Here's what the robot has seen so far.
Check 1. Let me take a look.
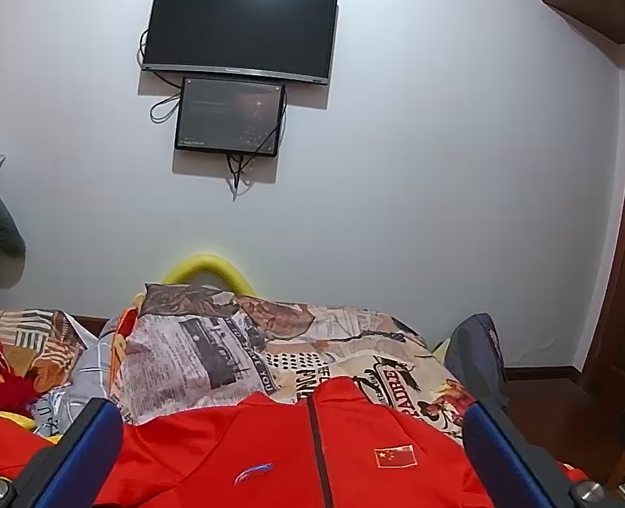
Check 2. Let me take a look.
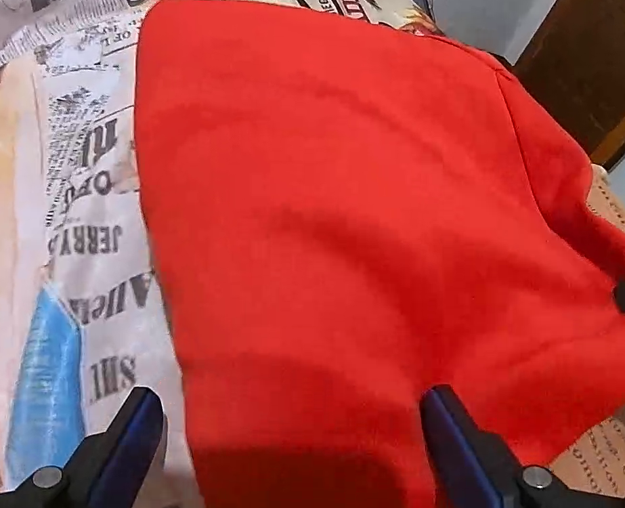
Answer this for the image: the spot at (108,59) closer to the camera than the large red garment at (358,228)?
no
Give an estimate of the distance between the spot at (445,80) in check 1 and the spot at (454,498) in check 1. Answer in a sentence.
They're about 1.69 metres apart.
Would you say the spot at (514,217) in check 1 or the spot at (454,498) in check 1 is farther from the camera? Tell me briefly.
Probably the spot at (514,217) in check 1.
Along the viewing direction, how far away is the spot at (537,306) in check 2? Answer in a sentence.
The depth is 0.16 metres.
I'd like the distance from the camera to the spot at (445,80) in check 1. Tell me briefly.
Close to 1.68 metres.
